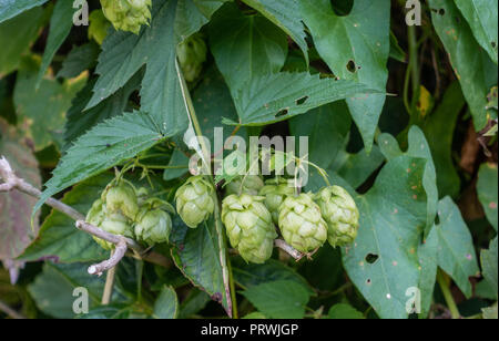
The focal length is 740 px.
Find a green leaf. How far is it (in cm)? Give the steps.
Pixel: (391, 228)
Edge pixels: (376, 312), (414, 128)
Size in pixels = sqrt((414 - 376)^2 + (312 - 128)^2) = 188 px
Physical size ≈ 9.8 cm
Distance = focal length * physical size / size in pixels = 740 * 9.8 / 188 = 38.6 cm
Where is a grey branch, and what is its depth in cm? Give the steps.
Pixel: (111, 260)
Edge pixels: (90, 274), (125, 245)
Size in pixels = sqrt((125 - 90)^2 + (274 - 245)^2) = 45 px
Physical size ≈ 2.0 cm
Distance = focal length * physical size / size in pixels = 740 * 2.0 / 45 = 32.9 cm
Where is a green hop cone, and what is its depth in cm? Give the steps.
Pixel: (248, 227)
Edge pixels: (235, 195), (264, 261)
Size in pixels = sqrt((264 - 235)^2 + (261 - 195)^2) = 72 px
Physical size ≈ 3.2 cm
Distance = focal length * physical size / size in pixels = 740 * 3.2 / 72 = 32.9 cm
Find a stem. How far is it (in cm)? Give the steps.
Pixel: (448, 295)
Edge pixels: (438, 269), (457, 318)
Size in pixels = sqrt((457 - 438)^2 + (318 - 269)^2) = 53 px
Physical size ≈ 3.2 cm
Distance = focal length * physical size / size in pixels = 740 * 3.2 / 53 = 44.7 cm
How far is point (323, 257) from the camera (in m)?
0.451
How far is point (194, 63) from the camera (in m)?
0.396
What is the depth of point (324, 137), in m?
0.402
